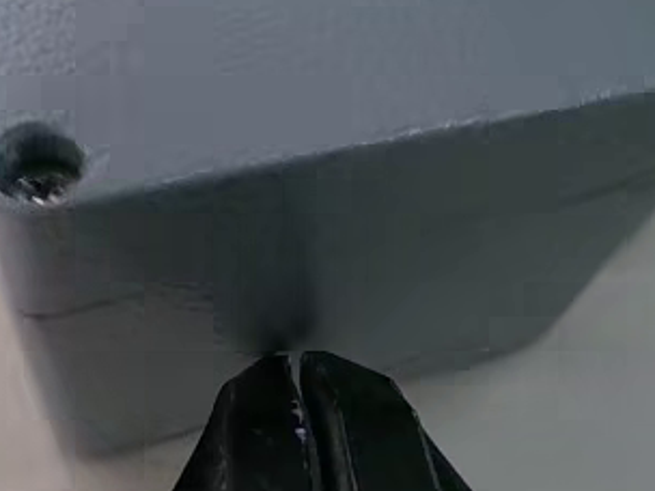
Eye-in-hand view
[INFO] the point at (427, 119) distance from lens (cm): 7.6
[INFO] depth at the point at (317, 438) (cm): 7.3
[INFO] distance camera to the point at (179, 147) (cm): 7.0
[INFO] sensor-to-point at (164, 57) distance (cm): 7.6
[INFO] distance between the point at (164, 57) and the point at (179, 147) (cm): 1.0
